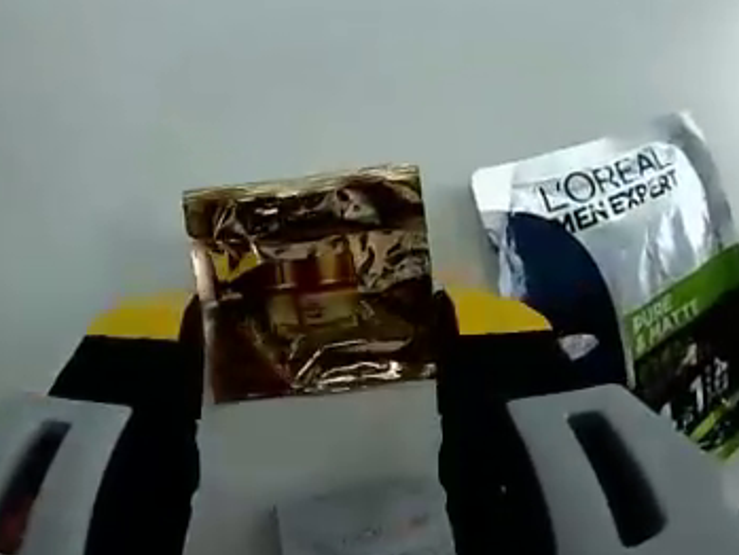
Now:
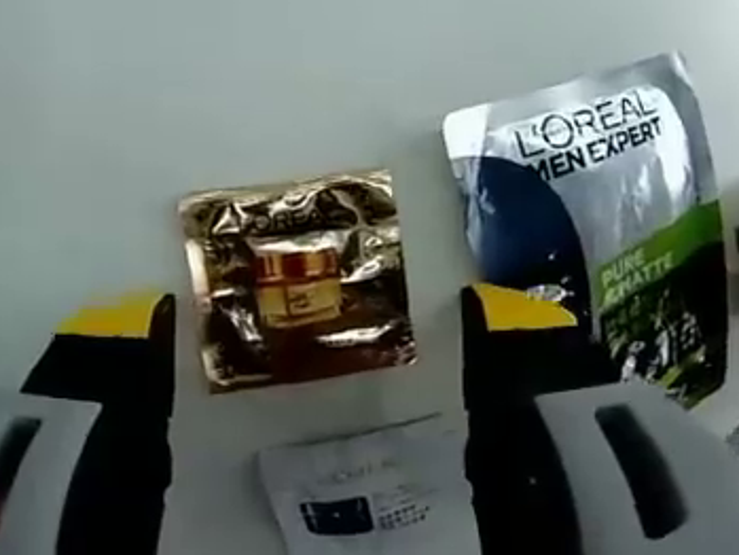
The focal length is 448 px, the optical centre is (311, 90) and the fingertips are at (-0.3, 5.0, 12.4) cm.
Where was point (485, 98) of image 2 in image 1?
[510, 158]
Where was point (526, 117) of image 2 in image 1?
[549, 174]
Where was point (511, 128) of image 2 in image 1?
[535, 184]
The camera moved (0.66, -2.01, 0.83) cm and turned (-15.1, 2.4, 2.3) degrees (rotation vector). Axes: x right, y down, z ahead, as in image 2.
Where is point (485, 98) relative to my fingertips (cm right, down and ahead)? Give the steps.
In image 1: (510, 158)
Lens distortion: large, but it mostly cancels out here
Without the rotation = (510, 158) rotated by (15.1, -2.4, -2.3) degrees = (488, 32)
Shift in y = 32 - 98 = -66 px
Pixels from centre = 32 - 90 = -58 px
Depth = (focal length × move down - pixels from centre × move ahead) / shift = (448 × (-2.01) - (-58) × 0.83) / (-66) = (-900.48 - (-48.14)) / (-66) = -852.34 / (-66) = 12.9 cm
Right of the camera ≈ 5.3 cm
Down from the camera ≈ 0.3 cm
From the fingertips = (right, down, depth) - fingertips = (5.3, 0.3, 12.9) - (-0.3, 5.0, 12.4) = (5.6, -4.7, 0.5) cm
Is that point where the fingertips would close? no
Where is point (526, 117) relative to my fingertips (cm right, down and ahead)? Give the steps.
In image 1: (549, 174)
Lens distortion: too large to triangulate
Estimated depth ≈ 13.3 cm
Right of the camera ≈ 6.9 cm
Down from the camera ≈ 0.9 cm
From the fingertips = (right, down, depth) - fingertips = (6.9, 0.9, 13.3) - (-0.3, 5.0, 12.4) = (7.2, -4.1, 0.9) cm
Is that point where the fingertips would close? no
